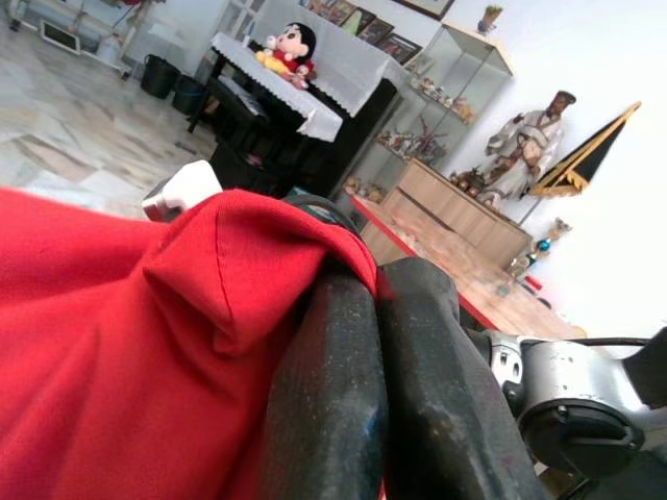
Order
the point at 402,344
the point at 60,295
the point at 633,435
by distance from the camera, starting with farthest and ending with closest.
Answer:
the point at 633,435, the point at 60,295, the point at 402,344

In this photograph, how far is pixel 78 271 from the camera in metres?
0.107

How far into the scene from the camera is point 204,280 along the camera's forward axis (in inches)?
2.80

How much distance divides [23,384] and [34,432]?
1.3 centimetres

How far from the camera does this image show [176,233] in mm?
80

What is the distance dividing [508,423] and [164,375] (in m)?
0.061

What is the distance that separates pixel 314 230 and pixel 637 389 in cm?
27.8

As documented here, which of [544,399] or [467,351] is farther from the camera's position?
[544,399]

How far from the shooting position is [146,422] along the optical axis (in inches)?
3.09

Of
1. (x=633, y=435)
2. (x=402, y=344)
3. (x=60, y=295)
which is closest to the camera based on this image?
(x=402, y=344)

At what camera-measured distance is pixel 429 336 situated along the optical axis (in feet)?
0.211

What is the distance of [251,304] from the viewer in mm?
72

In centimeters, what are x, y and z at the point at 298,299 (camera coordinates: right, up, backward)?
(-0.7, -0.9, -7.7)

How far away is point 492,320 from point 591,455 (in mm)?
736

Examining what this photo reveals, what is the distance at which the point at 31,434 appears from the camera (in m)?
0.078

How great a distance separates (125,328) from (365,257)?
0.048 meters

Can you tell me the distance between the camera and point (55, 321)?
95 millimetres

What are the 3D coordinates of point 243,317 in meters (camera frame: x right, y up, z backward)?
(-0.016, -0.011, -0.072)

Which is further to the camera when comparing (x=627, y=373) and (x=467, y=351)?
(x=627, y=373)

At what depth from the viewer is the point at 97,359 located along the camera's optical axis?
80 millimetres

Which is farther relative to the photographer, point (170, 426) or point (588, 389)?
point (588, 389)

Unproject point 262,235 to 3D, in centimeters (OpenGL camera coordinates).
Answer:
(-1.4, 0.2, -7.6)

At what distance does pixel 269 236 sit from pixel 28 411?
57 millimetres
